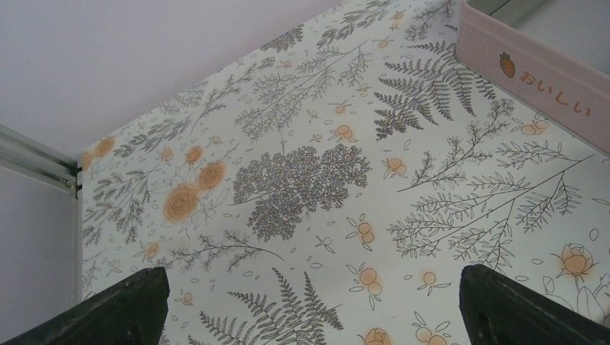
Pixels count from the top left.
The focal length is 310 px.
Question: I want to know how far pixel 221,246 is from pixel 548,51. In meters, please.
Answer: 0.289 m

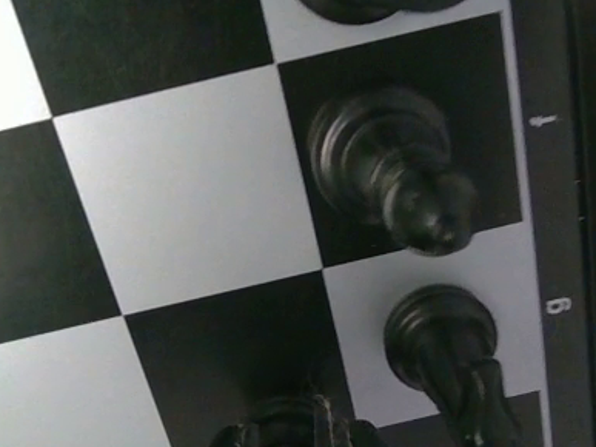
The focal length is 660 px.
Question: I want to know how far pixel 279,440 is from pixel 310,393. In meters, please.
Answer: 0.014 m

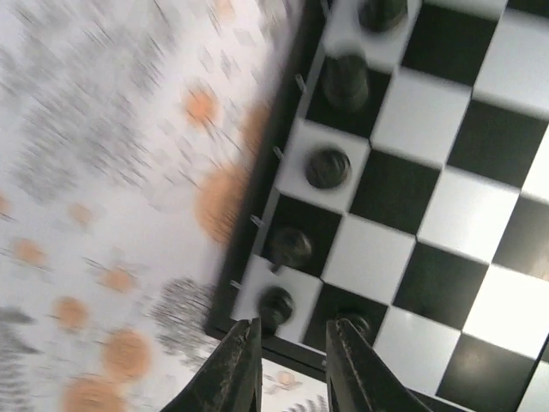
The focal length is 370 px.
Question: I want to know how far pixel 113,317 is from pixel 265,161. In meters, please.
Answer: 0.125 m

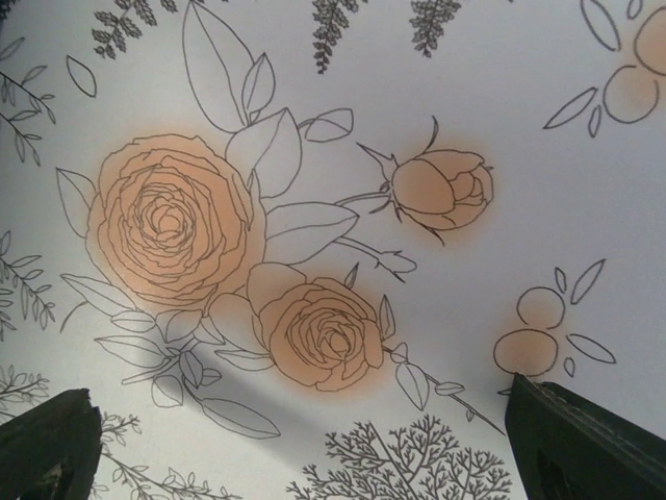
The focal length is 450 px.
Question: I want to know how far pixel 647,68 is from pixel 415,73. In meters, please.
Answer: 0.039 m

